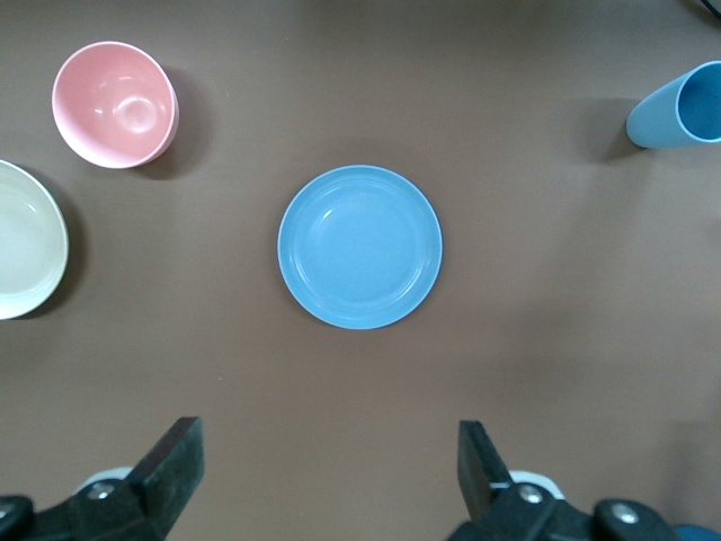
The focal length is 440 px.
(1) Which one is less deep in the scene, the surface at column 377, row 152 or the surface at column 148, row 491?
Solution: The surface at column 148, row 491 is in front.
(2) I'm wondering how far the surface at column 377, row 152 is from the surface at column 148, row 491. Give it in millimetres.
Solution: Looks like 478 mm.
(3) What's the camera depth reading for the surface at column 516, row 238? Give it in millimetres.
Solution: The camera is 550 mm from the surface at column 516, row 238.
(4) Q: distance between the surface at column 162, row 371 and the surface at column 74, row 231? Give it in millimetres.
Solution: About 210 mm, straight-line.
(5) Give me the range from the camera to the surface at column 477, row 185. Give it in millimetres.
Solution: Close to 543 mm.
